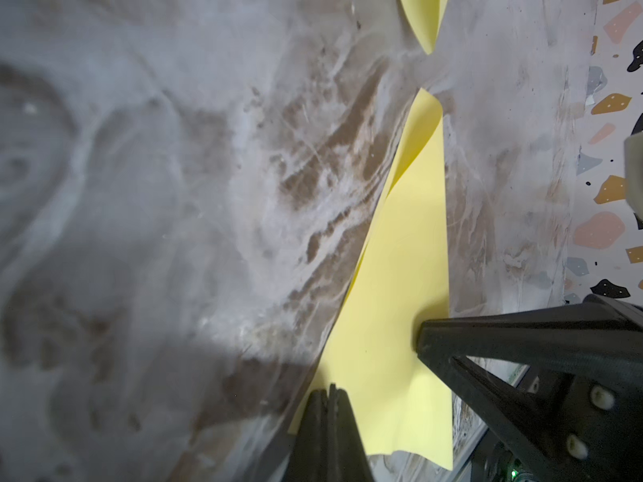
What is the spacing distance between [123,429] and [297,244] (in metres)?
0.055

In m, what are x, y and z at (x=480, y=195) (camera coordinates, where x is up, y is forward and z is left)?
(0.026, 0.162, -0.096)

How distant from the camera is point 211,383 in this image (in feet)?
0.221

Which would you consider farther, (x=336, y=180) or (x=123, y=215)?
(x=336, y=180)

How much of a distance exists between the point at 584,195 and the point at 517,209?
13.11 inches

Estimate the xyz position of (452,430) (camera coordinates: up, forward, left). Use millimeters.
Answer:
(-118, 174, -87)

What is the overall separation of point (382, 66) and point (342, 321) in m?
0.085

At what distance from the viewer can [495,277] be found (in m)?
0.195

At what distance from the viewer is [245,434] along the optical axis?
75mm

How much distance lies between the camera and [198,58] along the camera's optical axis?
6.0 centimetres

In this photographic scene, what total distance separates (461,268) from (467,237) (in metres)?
0.018

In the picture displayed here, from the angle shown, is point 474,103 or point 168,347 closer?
point 168,347

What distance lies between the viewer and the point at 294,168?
78 mm

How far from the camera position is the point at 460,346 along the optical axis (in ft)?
0.384

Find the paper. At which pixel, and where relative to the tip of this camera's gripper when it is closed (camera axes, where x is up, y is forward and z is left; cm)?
(402, 267), offset (4.3, 2.1, -3.3)

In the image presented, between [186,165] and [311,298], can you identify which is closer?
[186,165]

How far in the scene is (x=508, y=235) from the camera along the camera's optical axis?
0.203 metres

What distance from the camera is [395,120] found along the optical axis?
0.340 feet
